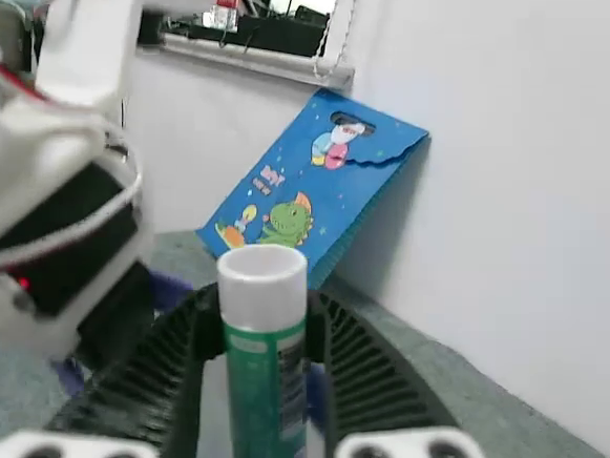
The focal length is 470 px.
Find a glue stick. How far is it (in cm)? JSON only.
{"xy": [257, 376], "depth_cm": 11.1}
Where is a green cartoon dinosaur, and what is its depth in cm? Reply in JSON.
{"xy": [290, 226], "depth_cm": 54.3}
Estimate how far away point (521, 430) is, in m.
0.398
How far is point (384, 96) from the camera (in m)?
0.560
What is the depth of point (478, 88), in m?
0.474
